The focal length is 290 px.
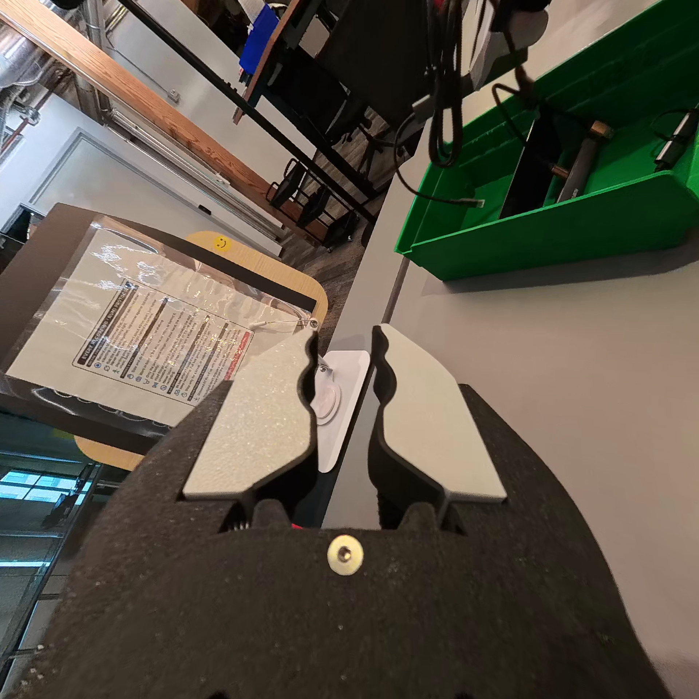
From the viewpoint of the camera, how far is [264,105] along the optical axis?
4.733 metres

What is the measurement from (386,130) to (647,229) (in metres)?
3.273

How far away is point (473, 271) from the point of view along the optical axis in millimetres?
415

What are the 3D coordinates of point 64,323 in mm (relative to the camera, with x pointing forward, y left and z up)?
(360, 350, 32)

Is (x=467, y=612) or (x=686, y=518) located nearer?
(x=467, y=612)

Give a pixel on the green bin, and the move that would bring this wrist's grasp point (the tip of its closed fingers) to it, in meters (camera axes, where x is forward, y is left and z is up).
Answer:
(567, 234), offset (0.145, -0.216, 0.105)

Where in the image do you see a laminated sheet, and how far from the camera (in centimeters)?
(151, 329), 39.1 centimeters

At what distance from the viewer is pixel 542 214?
0.274 metres

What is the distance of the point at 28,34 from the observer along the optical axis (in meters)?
1.942

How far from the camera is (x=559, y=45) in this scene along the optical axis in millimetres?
523

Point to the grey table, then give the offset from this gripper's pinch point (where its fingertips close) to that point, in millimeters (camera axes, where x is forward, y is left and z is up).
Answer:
(548, 378), offset (155, -204, -38)

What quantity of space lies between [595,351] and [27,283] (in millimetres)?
670

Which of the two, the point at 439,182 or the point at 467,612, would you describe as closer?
the point at 467,612

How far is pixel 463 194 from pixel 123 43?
5807mm

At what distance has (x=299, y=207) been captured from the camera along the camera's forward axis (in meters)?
2.953

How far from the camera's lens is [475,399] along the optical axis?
8.8cm

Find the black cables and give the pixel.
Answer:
(446, 94)

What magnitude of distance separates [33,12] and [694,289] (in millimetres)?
3587

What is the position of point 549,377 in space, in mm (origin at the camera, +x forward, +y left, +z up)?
(299, -204, -28)

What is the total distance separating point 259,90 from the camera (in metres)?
2.041
